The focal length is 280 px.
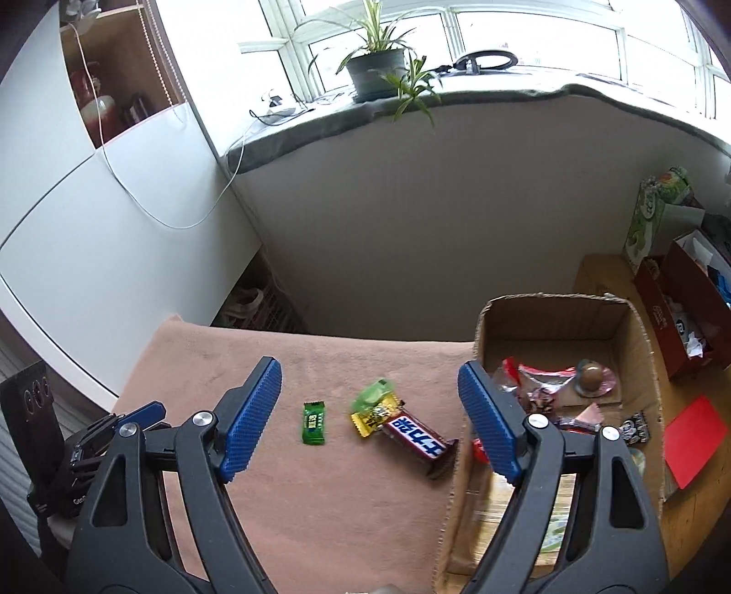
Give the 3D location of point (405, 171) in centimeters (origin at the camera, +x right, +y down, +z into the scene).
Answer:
(8.5, -26.1, 58.5)

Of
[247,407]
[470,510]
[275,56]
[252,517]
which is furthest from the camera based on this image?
[275,56]

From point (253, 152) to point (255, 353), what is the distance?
525 mm

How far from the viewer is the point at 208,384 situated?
0.340 meters

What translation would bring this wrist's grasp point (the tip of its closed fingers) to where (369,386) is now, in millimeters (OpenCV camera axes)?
(1, 67, 157)

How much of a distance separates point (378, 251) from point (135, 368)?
2.205 ft

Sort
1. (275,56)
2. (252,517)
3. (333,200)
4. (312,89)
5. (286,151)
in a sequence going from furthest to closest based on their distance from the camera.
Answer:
(312,89) → (275,56) → (333,200) → (286,151) → (252,517)

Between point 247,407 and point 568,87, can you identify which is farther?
point 568,87

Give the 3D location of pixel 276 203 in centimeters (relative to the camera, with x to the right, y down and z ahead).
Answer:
(-24.9, -23.5, 72.3)

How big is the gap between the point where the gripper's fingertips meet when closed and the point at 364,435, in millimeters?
153

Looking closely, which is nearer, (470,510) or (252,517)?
(470,510)

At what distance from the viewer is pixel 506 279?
2.438 ft

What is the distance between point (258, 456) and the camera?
0.252m

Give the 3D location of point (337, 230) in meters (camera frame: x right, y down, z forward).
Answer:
(-0.079, -0.156, 0.748)

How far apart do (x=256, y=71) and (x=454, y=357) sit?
3.924 ft

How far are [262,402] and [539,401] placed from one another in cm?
20.6

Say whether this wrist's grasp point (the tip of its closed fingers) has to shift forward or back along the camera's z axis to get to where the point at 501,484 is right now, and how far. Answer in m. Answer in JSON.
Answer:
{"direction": "forward", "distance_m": 0.022}

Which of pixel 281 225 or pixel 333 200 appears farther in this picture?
pixel 281 225

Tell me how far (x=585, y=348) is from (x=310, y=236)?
28.16 inches

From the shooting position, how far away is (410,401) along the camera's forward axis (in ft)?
0.857

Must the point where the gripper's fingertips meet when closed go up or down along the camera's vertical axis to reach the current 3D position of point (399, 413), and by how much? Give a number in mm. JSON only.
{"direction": "down", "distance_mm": 76}

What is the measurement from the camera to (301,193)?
68.4 cm

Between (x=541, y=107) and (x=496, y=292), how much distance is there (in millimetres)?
544

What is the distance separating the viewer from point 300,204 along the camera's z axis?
27.94 inches

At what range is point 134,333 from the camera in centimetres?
43.7

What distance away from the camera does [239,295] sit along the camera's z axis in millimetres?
874

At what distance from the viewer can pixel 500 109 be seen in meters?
0.432
